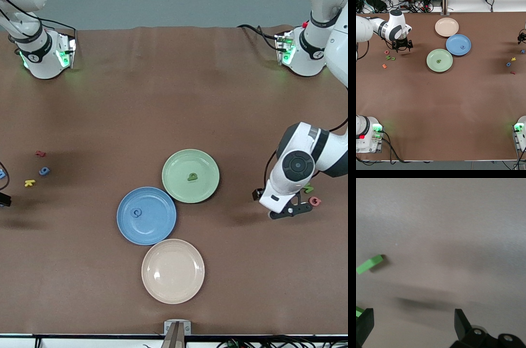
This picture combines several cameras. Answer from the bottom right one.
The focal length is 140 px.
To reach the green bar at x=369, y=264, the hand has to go left.
